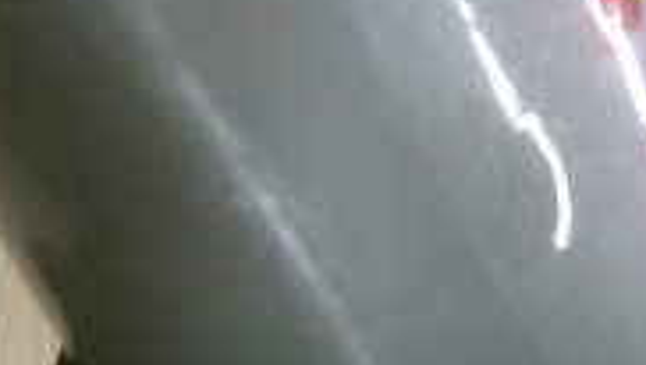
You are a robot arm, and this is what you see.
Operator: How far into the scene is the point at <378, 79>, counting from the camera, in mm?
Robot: ~54 mm
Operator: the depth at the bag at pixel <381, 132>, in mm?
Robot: ~54 mm
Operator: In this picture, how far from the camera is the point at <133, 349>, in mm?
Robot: ~61 mm
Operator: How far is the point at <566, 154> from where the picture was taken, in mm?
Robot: ~55 mm
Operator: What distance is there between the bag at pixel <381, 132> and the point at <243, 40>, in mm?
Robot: ~11 mm
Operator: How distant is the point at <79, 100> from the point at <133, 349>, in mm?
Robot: ~19 mm
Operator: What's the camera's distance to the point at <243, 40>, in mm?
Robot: ~53 mm
